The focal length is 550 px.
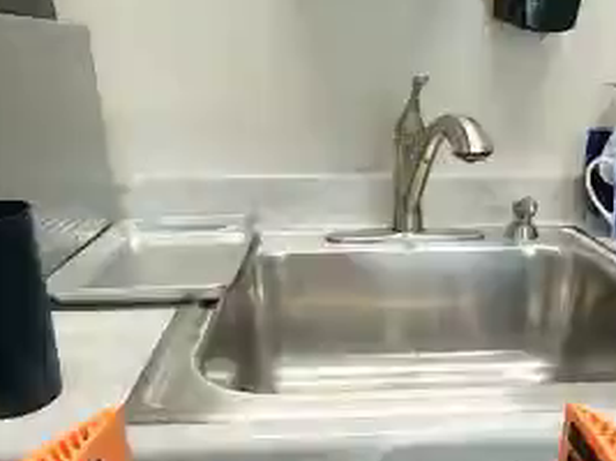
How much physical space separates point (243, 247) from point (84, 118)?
292mm

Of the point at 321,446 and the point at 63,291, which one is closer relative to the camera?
the point at 321,446

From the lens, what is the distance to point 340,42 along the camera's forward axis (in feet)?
3.070

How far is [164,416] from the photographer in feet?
1.488

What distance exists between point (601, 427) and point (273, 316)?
742 millimetres

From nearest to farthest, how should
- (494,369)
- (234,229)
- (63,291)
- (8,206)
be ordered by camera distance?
(8,206) < (63,291) < (494,369) < (234,229)

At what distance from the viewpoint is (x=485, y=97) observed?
957 millimetres

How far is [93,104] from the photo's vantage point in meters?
0.880

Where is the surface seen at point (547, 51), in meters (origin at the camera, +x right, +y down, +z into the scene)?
(0.399, -0.293, 0.934)

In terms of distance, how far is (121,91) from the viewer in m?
0.960

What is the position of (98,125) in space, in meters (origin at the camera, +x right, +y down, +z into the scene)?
(-0.322, -0.157, 0.895)

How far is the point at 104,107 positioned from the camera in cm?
96.5

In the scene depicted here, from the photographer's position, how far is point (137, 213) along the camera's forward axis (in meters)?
0.982

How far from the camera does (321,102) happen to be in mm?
961

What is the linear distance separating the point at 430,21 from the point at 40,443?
2.677ft

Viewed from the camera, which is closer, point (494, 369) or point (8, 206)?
point (8, 206)

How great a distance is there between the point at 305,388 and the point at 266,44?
1.820 ft

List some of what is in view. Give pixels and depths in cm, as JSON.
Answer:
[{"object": "brushed metal tap", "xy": [421, 167], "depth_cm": 82.3}]
